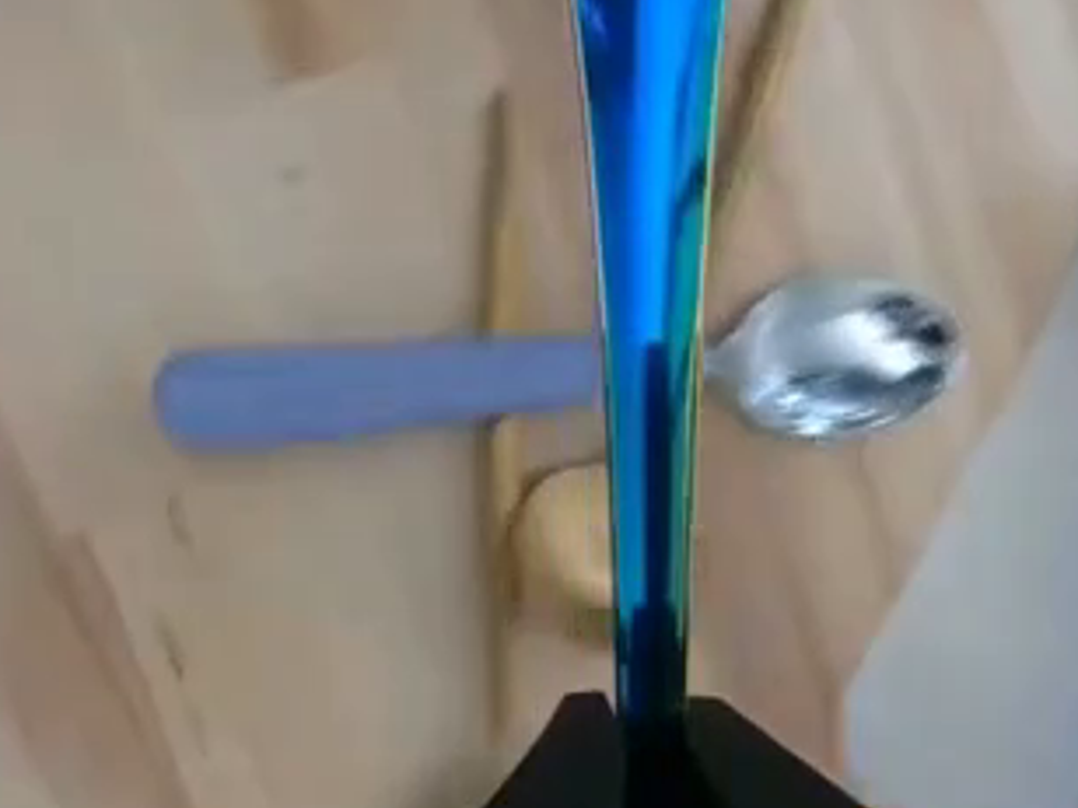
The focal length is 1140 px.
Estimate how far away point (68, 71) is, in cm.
20.3
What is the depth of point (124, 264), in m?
0.208
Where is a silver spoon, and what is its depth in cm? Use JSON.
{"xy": [838, 358], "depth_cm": 23.9}
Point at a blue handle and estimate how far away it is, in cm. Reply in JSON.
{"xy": [257, 397], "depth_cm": 20.0}
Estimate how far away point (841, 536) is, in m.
0.259
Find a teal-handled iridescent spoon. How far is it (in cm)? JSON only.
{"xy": [670, 82], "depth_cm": 8.8}
